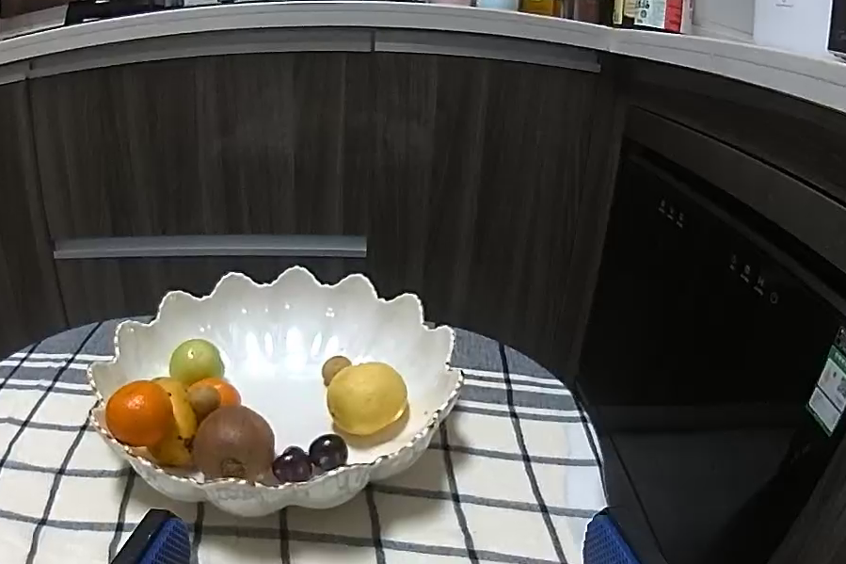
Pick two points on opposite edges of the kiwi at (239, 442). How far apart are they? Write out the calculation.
Real size ~ 5.6 cm
Opposite edges: (193, 442), (274, 442)
Apparent size = 274 - 193 = 81 px
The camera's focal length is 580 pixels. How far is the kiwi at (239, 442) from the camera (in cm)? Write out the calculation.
Depth = focal length * real size / apparent size = 580 * 5.6 / 81 = 40.1 cm
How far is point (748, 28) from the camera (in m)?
0.752
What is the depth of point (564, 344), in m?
1.070
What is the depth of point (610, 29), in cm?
74.3
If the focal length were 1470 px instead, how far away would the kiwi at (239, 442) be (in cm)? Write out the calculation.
Depth = focal length * real size / apparent size = 1470 * 5.6 / 81 = 101.6 cm
